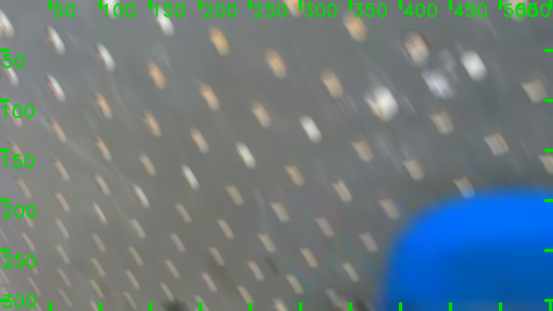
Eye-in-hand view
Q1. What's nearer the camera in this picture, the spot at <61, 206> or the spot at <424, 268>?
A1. spot at <424, 268>

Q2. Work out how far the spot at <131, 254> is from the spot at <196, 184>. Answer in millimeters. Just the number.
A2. 59

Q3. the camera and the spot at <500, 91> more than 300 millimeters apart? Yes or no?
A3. No

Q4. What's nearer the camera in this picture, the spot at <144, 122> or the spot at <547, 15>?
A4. spot at <547, 15>

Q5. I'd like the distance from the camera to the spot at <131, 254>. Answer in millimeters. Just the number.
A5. 198

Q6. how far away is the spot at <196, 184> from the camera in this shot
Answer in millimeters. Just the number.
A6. 172

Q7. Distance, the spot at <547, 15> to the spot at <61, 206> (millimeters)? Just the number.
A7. 207

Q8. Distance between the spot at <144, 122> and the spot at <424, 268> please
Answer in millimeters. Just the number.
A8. 129

